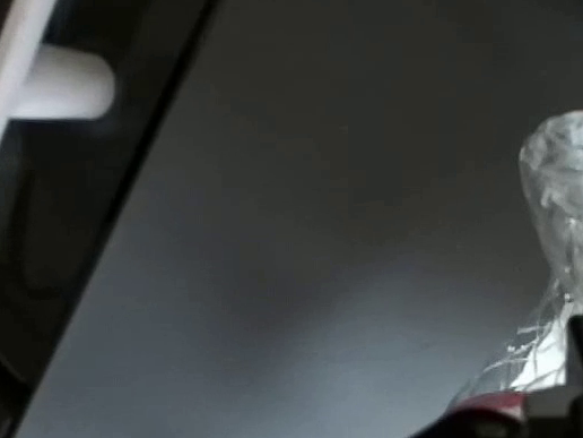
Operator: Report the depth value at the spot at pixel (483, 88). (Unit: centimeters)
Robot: ~20 cm
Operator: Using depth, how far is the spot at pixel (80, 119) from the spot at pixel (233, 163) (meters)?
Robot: ~0.03 m
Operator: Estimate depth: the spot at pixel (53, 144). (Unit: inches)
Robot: ~7 in
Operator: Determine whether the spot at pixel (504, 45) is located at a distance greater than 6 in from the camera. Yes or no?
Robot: yes
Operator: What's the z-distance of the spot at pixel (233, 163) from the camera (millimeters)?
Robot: ~172 mm
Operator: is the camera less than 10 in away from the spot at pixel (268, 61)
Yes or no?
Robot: yes
